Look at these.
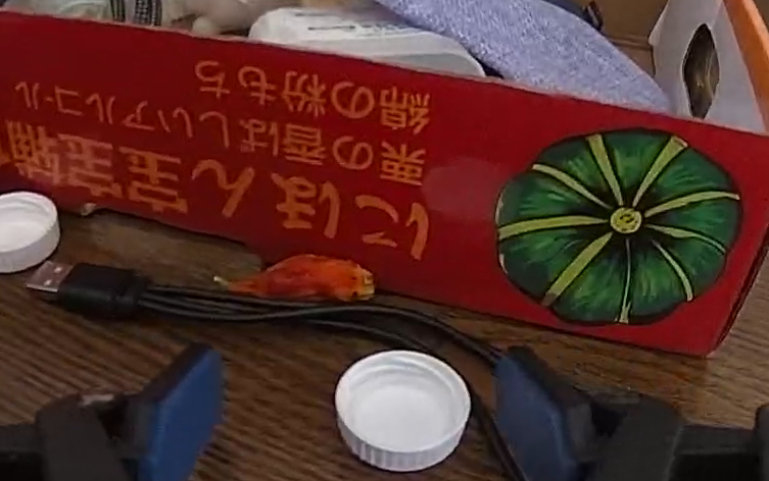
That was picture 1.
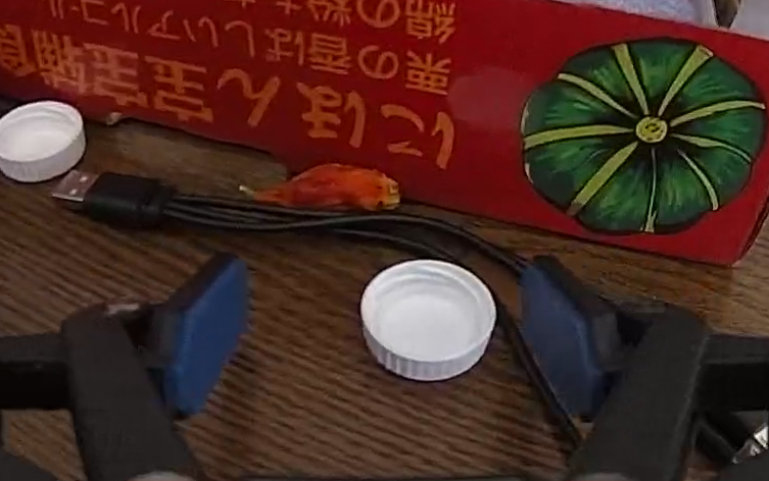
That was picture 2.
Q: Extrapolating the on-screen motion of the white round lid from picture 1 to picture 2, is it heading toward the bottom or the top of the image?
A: the top
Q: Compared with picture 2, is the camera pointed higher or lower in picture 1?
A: higher
